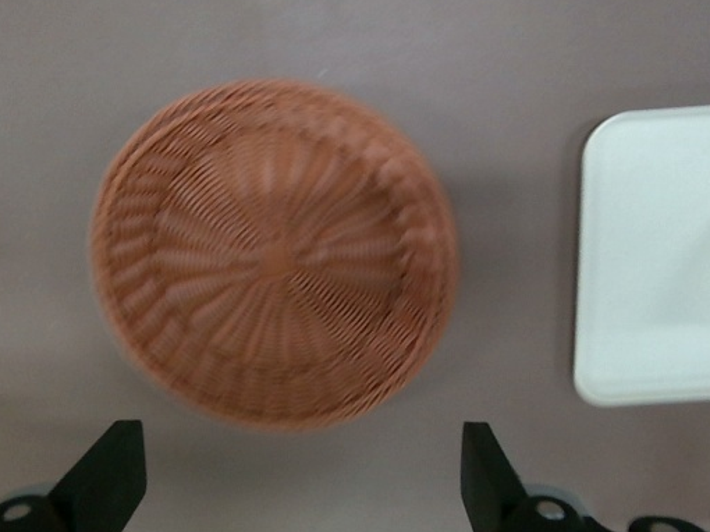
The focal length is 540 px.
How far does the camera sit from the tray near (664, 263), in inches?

18.8 inches.

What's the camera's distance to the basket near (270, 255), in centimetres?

47.5 centimetres.

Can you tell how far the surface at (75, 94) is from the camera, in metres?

0.446 metres.

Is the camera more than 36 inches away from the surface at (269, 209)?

No.

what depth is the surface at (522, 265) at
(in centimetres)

48.3 centimetres.

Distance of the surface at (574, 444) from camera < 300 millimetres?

No.

